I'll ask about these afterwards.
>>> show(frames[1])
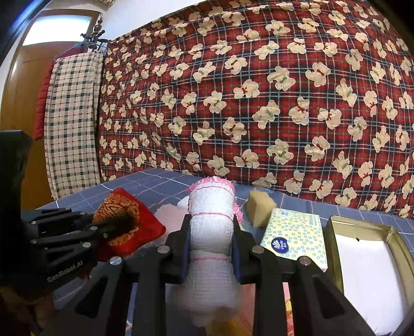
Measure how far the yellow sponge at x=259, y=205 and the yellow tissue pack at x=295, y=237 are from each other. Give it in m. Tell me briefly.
About 0.106m apart.
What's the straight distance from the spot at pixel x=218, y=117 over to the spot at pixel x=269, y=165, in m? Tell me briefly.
roughly 0.207m
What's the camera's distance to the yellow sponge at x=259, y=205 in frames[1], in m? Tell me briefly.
Close to 0.277m.
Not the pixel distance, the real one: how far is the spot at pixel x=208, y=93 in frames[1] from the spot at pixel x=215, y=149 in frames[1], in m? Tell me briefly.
That's roughly 0.184m.
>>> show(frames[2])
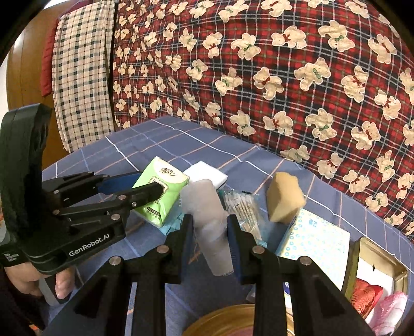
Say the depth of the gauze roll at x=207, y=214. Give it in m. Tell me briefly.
The camera is 0.116m from the gauze roll at x=207, y=214.
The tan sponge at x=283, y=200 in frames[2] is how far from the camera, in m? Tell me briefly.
About 0.197m from the camera.
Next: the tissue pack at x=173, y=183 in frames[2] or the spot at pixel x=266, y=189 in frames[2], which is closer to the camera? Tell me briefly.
The tissue pack at x=173, y=183 in frames[2] is in front.
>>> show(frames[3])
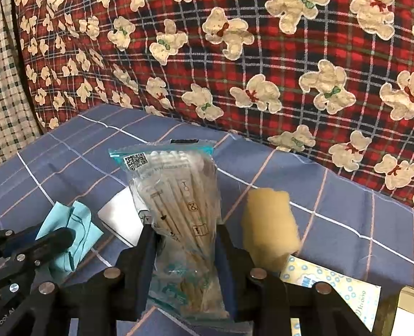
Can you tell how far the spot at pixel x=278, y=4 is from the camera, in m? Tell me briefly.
0.196m or so.
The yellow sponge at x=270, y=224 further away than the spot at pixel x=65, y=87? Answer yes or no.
No
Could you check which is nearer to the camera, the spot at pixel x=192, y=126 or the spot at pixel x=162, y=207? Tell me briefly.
The spot at pixel x=162, y=207, it seems.
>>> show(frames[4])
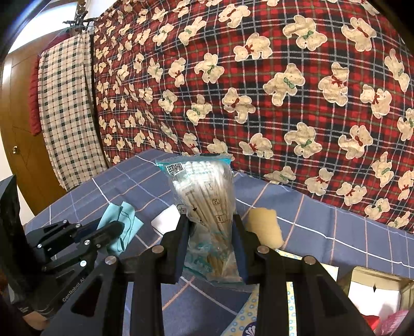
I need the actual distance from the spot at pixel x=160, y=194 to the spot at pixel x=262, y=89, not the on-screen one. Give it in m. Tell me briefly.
0.304m
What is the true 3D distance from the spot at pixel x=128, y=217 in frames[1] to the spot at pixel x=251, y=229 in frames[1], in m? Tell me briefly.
Best guess: 0.228m.
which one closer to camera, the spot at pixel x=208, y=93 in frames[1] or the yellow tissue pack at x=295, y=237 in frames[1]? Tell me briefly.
Should be the yellow tissue pack at x=295, y=237 in frames[1].
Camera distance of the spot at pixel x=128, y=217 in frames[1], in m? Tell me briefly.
It's 0.144m away.
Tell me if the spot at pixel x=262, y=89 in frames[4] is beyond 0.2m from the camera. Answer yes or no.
Yes
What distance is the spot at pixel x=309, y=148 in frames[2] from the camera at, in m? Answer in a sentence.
The camera is 0.313m from the spot at pixel x=309, y=148 in frames[2].
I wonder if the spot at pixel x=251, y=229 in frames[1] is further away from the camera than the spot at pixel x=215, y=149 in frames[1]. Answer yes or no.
No
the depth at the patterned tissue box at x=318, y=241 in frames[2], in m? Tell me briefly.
Roughly 0.139m from the viewpoint.
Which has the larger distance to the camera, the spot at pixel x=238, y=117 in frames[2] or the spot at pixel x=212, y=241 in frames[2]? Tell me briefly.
The spot at pixel x=238, y=117 in frames[2], it's more distant.
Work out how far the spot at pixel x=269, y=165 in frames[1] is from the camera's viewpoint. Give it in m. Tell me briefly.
It's roughly 0.436m from the lens.
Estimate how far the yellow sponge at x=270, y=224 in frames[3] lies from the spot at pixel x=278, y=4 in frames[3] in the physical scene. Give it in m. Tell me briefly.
It comes to 0.239m.
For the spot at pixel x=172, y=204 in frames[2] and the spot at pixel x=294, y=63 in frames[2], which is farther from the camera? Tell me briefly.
The spot at pixel x=294, y=63 in frames[2], I'd say.
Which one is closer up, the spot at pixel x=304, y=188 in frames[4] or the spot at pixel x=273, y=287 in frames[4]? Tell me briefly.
the spot at pixel x=273, y=287 in frames[4]
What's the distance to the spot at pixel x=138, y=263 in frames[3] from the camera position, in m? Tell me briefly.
I'd estimate 0.081m.
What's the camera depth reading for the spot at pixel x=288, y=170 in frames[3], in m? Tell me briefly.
Somewhere near 0.303m.
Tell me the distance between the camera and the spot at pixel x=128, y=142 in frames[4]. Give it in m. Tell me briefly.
Its depth is about 0.690m.
